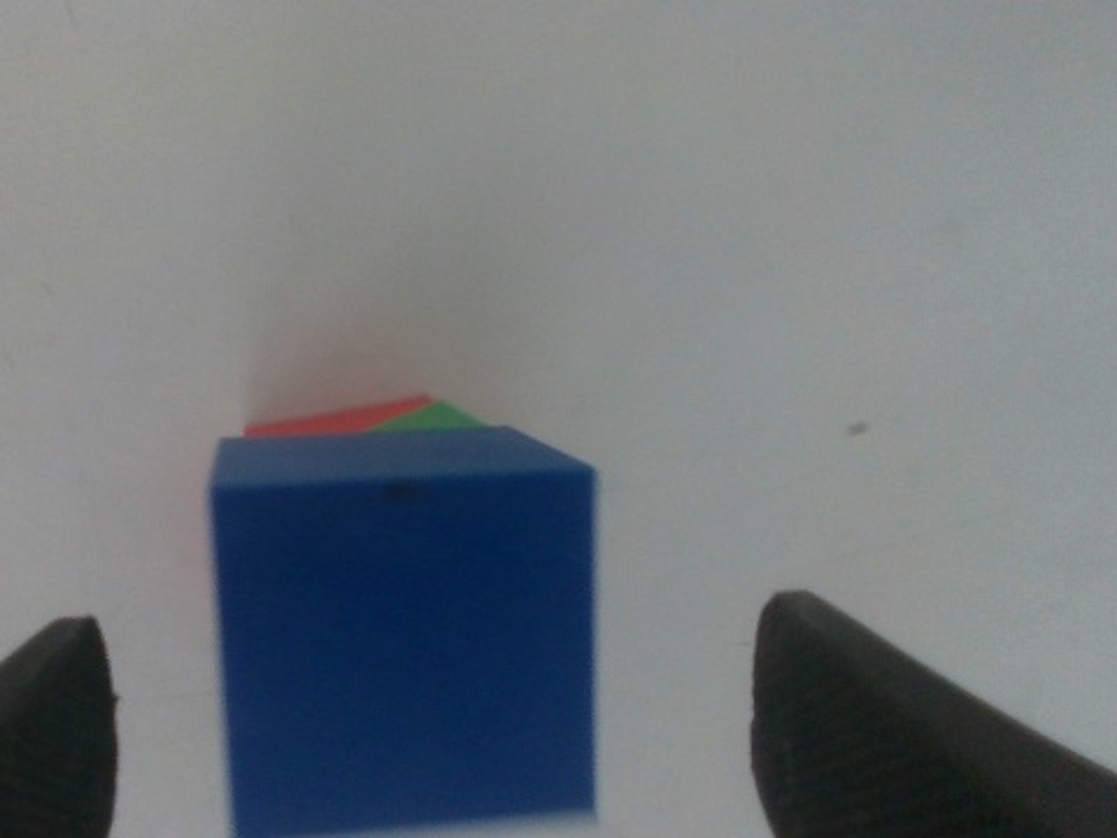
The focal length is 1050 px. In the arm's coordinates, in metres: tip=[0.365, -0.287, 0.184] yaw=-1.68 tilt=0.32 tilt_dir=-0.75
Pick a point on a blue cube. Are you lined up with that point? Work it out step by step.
Blue cube: at (406, 538)
Going straight down, the gripper lands at: (392, 609)
Error right in the picture ≈ 0.002 m
Error up in the picture ≈ 0.010 m
Picture right, in the arm's axes = (cos(yaw), sin(yaw)) = (cos(-1.68), sin(-1.68)) = (-0.109, -0.994)
Picture up, in the arm's axes = (-sin(yaw), cos(yaw)) = (0.994, -0.109)
Move = error right × picture right + error up × picture up = 0.002 × (-0.109, -0.994) + 0.010 × (0.994, -0.109) = (0.010, -0.003) m
Target = tip + move = (0.365, -0.287) + (0.010, -0.003) = (0.375, -0.290) m
Length of the move = √(0.010² + (-0.003)²) = 0.010 m
Lined up (within 0.02 m)? 0.010 < 0.02, so yes
